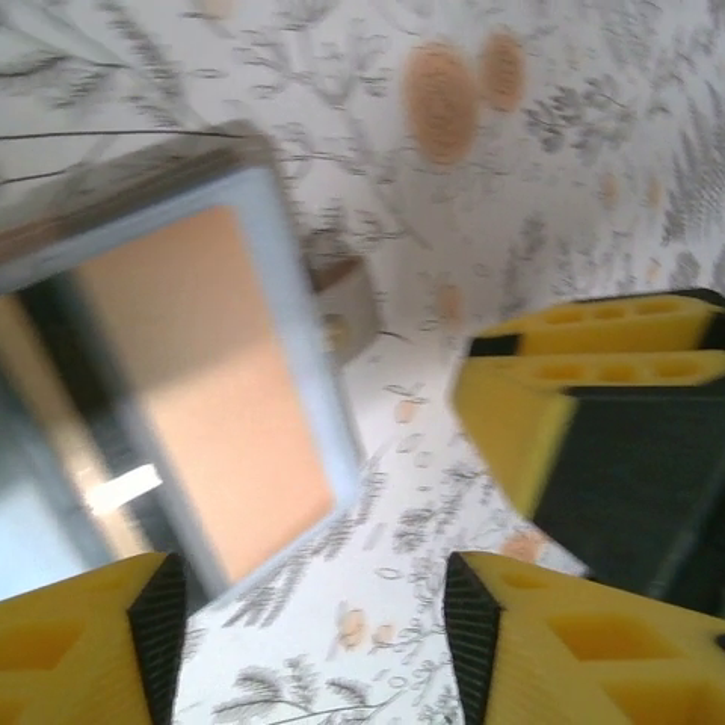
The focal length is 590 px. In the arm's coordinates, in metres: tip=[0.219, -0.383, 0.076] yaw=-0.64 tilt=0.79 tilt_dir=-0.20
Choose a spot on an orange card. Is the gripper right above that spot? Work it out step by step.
Orange card: at (216, 393)
Spot straight below the gripper: (163, 498)
Offset right in the image ≈ 0.013 m
Offset up in the image ≈ 0.022 m
Image right, in the arm's axes = (cos(yaw), sin(yaw)) = (cos(-0.64), sin(-0.64)) = (0.802, -0.597)
Image up, in the arm's axes = (-sin(yaw), cos(yaw)) = (0.597, 0.802)
Move = offset right × image right + offset up × image up = 0.013 × (0.802, -0.597) + 0.022 × (0.597, 0.802) = (0.024, 0.010) m
Target = tip + move = (0.219, -0.383) + (0.024, 0.010) = (0.243, -0.373) m
Length of the move = √(0.024² + 0.010²) = 0.026 m
Lined up (within 0.02 m)? 0.026 ≥ 0.02, so no
